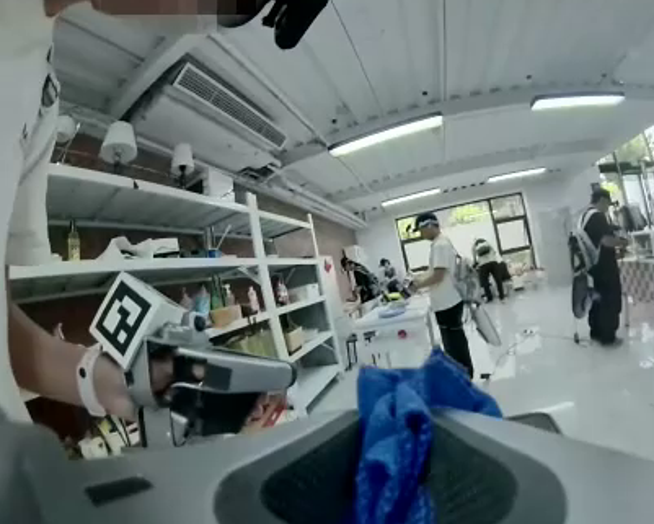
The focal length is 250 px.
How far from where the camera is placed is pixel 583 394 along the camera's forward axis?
0.97m

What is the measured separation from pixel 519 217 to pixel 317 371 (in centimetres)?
446.1

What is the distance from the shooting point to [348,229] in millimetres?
5170

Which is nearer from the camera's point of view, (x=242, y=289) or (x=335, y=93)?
(x=335, y=93)

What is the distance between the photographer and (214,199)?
1747mm

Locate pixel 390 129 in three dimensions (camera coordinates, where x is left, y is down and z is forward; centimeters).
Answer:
(-57.8, -132.2, 226.5)

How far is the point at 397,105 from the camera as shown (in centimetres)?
243.1

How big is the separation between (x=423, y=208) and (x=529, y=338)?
3043mm

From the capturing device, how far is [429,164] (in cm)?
394.7

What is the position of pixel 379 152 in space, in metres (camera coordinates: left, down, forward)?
(-0.714, -1.621, 3.462)

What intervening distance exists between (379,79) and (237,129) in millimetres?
1371

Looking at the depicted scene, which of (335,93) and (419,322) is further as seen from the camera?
(335,93)

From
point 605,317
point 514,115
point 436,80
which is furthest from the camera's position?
point 514,115

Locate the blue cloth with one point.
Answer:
(395, 461)

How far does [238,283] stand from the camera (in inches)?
102.85

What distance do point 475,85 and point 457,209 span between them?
2.59 meters

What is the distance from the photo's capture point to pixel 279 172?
2.98 m

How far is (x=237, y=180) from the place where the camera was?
2.85m
